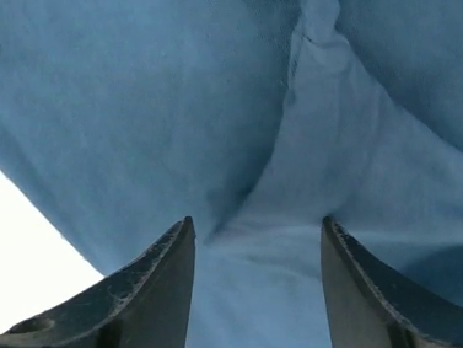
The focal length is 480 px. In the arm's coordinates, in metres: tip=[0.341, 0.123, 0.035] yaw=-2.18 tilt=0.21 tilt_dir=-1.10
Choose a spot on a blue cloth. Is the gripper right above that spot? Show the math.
Blue cloth: at (410, 57)
Going straight down, the gripper lands at: (252, 200)
Offset right in the image: about 0.048 m
Offset up in the image: about 0.046 m
Image right, in the arm's axes = (cos(yaw), sin(yaw)) = (cos(-2.18), sin(-2.18)) = (-0.572, -0.820)
Image up, in the arm's axes = (-sin(yaw), cos(yaw)) = (0.820, -0.572)
Move = offset right * image right + offset up * image up = 0.048 * (-0.572, -0.820) + 0.046 * (0.820, -0.572) = (0.010, -0.066) m
New position = tip + move = (0.341, 0.123) + (0.010, -0.066) = (0.351, 0.057) m
Length of the move = sqrt(0.010^2 + (-0.066)^2) = 0.067 m
Lined up (within 0.02 m)? 0.067 >= 0.02, so no
